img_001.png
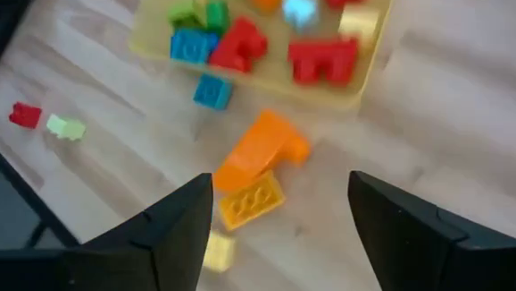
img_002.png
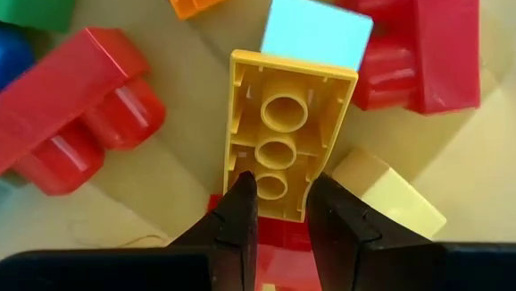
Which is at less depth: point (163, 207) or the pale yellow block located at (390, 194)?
the pale yellow block located at (390, 194)
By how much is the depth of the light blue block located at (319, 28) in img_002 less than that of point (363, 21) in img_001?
17.5 cm
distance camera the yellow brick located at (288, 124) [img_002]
9.1 cm
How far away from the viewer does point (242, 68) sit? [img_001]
30.8 cm
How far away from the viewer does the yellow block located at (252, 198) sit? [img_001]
28.7 cm
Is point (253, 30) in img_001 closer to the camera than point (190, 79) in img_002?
no
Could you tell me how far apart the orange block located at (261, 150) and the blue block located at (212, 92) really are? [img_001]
9.1 cm
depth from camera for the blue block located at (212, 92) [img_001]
32.2 cm
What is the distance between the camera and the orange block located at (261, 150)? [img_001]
28.2 cm
